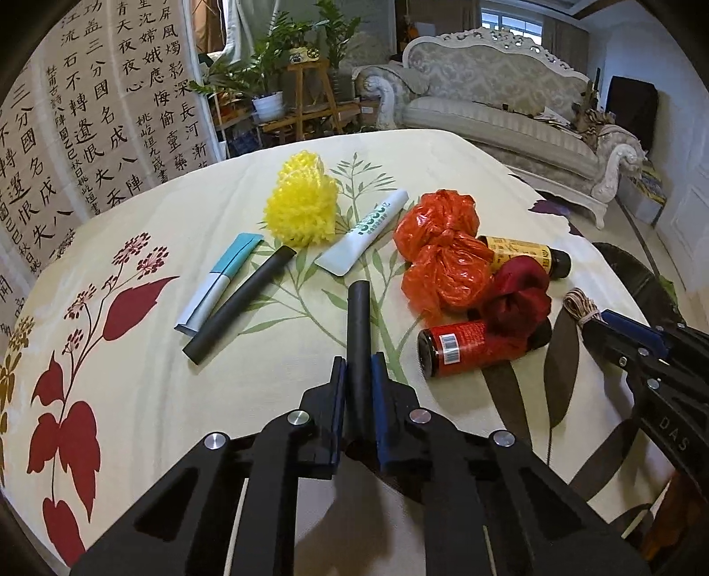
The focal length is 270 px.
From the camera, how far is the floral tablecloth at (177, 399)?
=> around 4.6 inches
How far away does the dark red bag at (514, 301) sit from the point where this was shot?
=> around 3.7 inches
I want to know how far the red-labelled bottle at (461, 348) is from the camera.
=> around 4.3 inches
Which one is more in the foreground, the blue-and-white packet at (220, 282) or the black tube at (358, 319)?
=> the black tube
